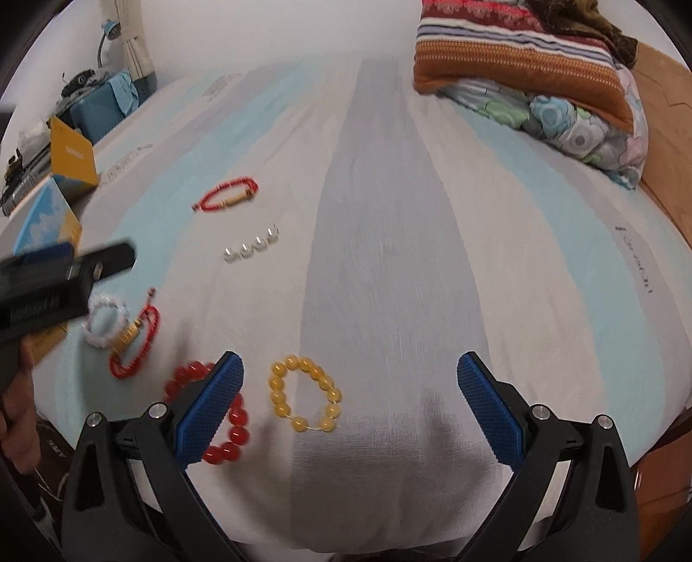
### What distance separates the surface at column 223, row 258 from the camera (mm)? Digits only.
228

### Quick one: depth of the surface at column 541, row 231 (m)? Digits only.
0.268

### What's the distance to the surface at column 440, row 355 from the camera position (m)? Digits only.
0.184

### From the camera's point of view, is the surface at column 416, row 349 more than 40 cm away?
no

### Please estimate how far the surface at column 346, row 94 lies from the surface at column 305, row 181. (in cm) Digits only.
47.2

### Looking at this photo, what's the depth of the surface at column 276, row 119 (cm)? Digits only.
46.6

